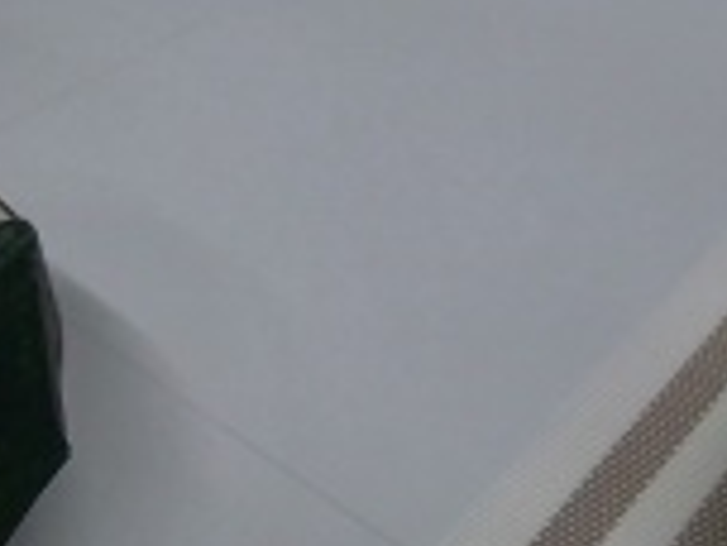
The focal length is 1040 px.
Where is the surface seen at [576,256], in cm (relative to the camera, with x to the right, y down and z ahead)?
(5.7, -0.4, 27.1)

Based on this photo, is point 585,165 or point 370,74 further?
point 370,74

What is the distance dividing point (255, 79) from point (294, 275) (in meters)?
0.11

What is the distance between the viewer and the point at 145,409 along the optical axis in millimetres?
249

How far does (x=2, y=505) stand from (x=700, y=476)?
0.16 m

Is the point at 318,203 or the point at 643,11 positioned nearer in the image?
the point at 318,203

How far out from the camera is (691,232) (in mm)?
272

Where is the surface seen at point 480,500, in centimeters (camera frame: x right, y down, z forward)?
(2.5, 4.7, 21.6)

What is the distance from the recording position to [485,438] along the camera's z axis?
0.23 meters

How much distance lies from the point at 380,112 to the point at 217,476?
14.5 cm

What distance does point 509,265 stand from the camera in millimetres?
271

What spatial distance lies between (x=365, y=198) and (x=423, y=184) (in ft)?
0.06

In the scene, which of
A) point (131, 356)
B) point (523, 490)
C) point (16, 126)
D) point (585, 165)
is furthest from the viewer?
point (16, 126)

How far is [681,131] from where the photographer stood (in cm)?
30.7

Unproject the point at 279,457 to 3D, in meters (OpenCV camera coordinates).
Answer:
(-0.018, 0.040, 0.233)

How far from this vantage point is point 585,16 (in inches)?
14.52

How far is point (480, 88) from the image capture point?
339mm

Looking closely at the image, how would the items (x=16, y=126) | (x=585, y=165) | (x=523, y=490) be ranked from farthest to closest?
(x=16, y=126) > (x=585, y=165) > (x=523, y=490)

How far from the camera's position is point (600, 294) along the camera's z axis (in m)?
0.26

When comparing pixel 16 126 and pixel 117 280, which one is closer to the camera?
pixel 117 280

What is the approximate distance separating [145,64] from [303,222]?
116mm

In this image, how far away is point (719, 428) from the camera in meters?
0.22
